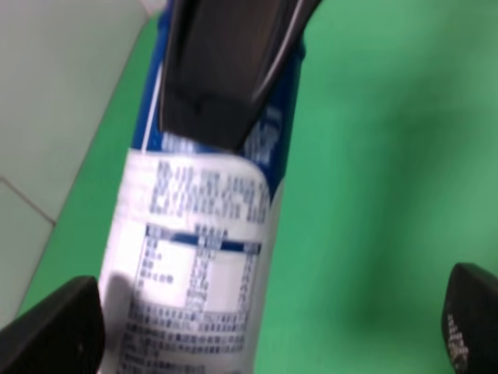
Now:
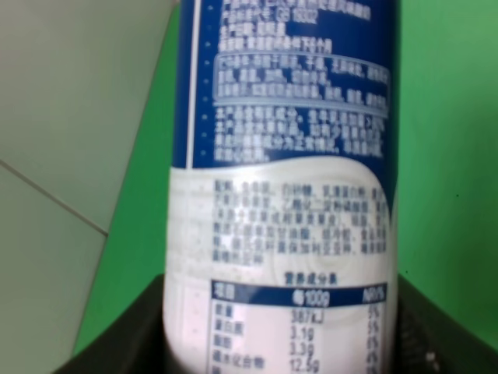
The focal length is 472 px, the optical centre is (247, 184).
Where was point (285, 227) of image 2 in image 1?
[199, 196]
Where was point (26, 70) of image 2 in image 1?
out of view
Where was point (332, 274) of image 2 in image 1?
[225, 230]
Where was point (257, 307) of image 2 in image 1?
[174, 244]
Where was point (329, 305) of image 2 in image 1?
[220, 248]
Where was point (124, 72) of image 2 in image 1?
[88, 72]
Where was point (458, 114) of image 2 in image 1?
[380, 150]
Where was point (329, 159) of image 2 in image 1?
[234, 159]
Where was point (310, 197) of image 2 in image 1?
[218, 180]
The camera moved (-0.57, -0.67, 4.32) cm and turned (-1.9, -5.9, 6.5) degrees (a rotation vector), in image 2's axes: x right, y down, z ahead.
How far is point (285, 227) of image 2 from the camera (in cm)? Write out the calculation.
Match in image 1: (199, 196)
Lens distortion: small
With the camera's turn undone = (199, 196) rotated by (1.9, 5.9, -6.5) degrees = (248, 183)
Shift in y = 183 - 227 = -44 px
Pixels from centre = 183 - 184 = -1 px
Depth = (focal length × move down - pixels from centre × move ahead) / shift = (472 × (-0.67) - (-1) × 4.32) / (-44) = (-316.24 - (-4.32)) / (-44) = -311.92 / (-44) = 7.1 cm
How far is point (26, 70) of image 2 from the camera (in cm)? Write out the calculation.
Match in image 1: out of view, so can't triangulate
Estimated depth ≈ 44.1 cm
